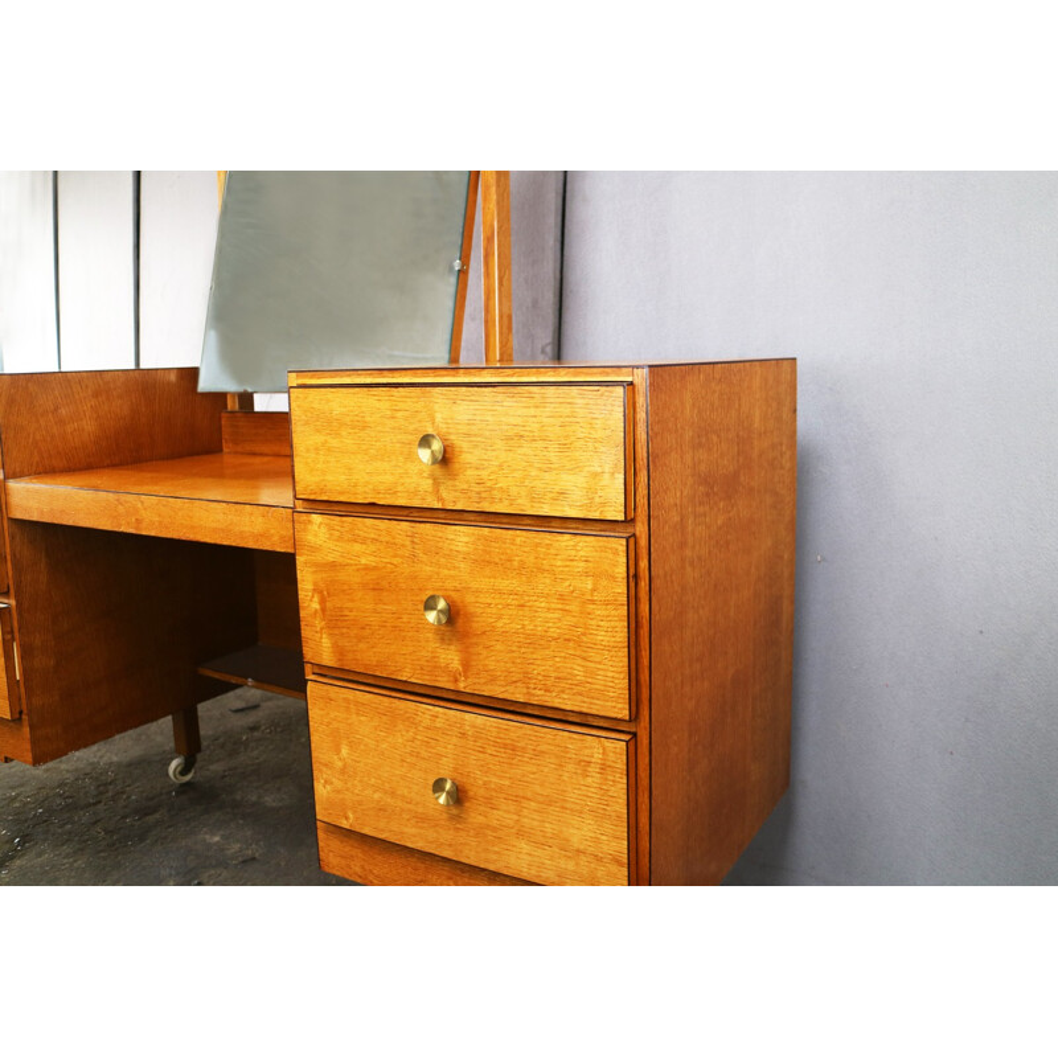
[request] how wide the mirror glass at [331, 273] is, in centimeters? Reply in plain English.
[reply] The breadth of the mirror glass at [331, 273] is about 40.2 cm.
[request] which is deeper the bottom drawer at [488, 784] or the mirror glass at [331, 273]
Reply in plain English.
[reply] Ranking the bottom drawer at [488, 784] and the mirror glass at [331, 273] by depth, the farther comes out as the mirror glass.
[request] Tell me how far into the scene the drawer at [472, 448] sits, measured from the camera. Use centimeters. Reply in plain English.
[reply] The distance between the lens and the drawer at [472, 448] is 150.6 cm.
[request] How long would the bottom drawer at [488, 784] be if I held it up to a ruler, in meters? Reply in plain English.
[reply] At full length, the bottom drawer at [488, 784] measures close to 0.341 m.
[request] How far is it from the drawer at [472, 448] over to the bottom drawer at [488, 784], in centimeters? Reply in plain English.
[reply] Going straight from the drawer at [472, 448] to the bottom drawer at [488, 784] covers 35.1 cm.
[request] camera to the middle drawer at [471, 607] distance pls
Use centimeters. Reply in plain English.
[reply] The middle drawer at [471, 607] sits 154.0 cm from the camera.
